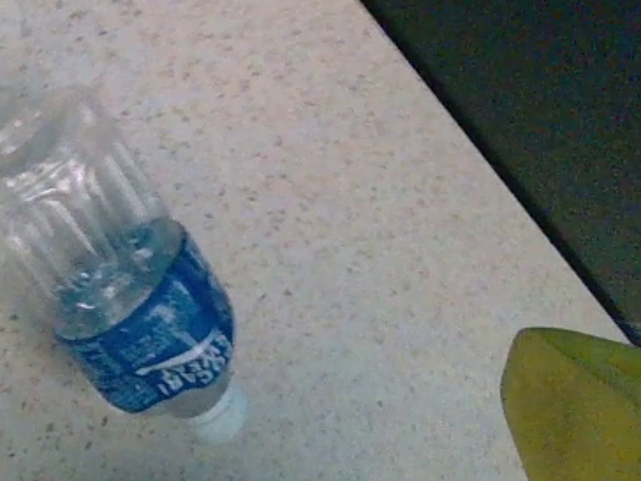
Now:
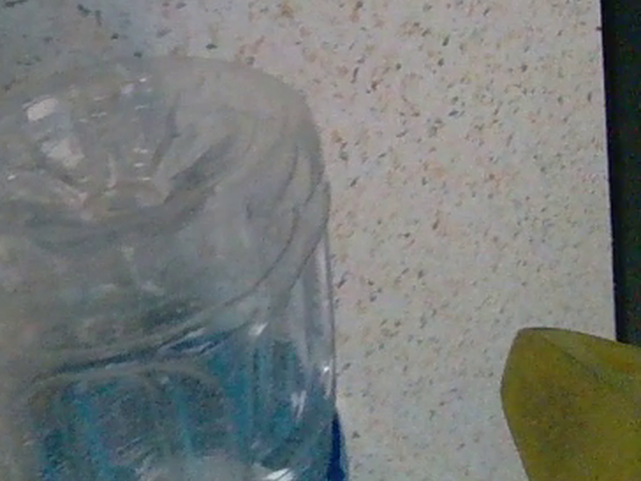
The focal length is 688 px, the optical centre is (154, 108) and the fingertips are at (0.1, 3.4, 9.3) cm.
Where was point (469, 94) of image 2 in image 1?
[260, 59]
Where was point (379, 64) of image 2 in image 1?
[184, 62]
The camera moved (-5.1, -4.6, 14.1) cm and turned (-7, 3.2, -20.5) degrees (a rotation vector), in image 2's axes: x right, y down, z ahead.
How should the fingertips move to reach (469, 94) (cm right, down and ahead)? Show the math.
Match in image 1: (260, 59)
Lens distortion: small
With the camera's turn undone = (260, 59) rotated by (7, -3.2, 20.5) degrees = (248, 10)
Disparity in x = 248 - 469 = -221 px
Pixels from centre = 248 - 154 = 94 px
Depth = (focal length * move right - pixels from centre * move ahead) / disparity = (688 * (-5.1) - 94 * 14.1) / (-221) = (-3508.8 - 1325.4) / (-221) = -4834.2 / (-221) = 21.9 cm
Right of the camera = (x - centre x) * depth / focal length = (469 - 154) * 21.9 / 688 = 10.0 cm
Down from the camera = (y - centre y) * depth / focal length = (94 - 108) * 21.9 / 688 = -0.4 cm
From the fingertips = (right, down, depth) - fingertips = (10.0, -0.4, 21.9) - (0.1, 3.4, 9.3) = (9.9, -3.8, 12.6) cm
Between the fingers? no
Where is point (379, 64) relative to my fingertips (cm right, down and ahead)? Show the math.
Match in image 1: (184, 62)
Lens distortion: small
With the camera's turn undone = (184, 62) rotated by (7, -3.2, 20.5) degrees = (176, -15)
Disparity in x = 176 - 379 = -203 px
Pixels from centre = 176 - 154 = 22 px
Depth = (focal length * move right - pixels from centre * move ahead) / disparity = (688 * (-5.1) - 22 * 14.1) / (-203) = (-3508.8 - 310.2) / (-203) = -3819 / (-203) = 18.8 cm
Right of the camera = (x - centre x) * depth / focal length = (379 - 154) * 18.8 / 688 = 6.1 cm
Down from the camera = (y - centre y) * depth / focal length = (64 - 108) * 18.8 / 688 = -1.2 cm
From the fingertips = (right, down, depth) - fingertips = (6.1, -1.2, 18.8) - (0.1, 3.4, 9.3) = (6.0, -4.6, 9.5) cm
Between the fingers? no
